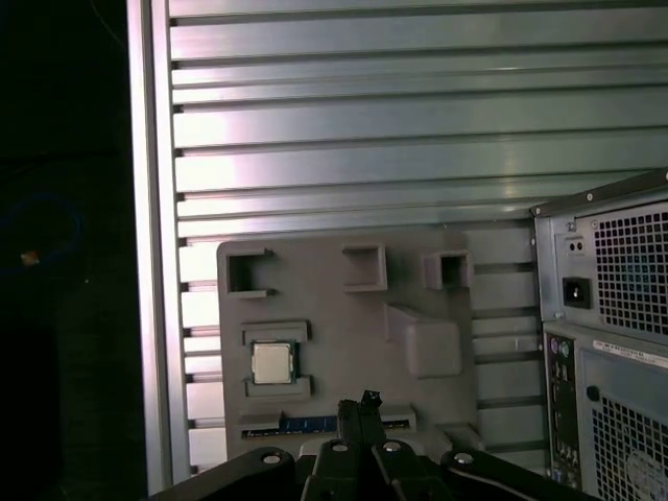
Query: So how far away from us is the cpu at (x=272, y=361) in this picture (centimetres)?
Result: 34.3 centimetres
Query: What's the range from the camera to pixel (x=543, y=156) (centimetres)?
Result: 37.4 centimetres
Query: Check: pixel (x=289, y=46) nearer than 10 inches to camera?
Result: Nope
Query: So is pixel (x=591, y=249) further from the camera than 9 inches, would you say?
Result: Yep
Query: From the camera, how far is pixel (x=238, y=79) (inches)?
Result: 14.7 inches
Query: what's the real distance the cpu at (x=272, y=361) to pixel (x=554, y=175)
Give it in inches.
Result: 11.9 inches
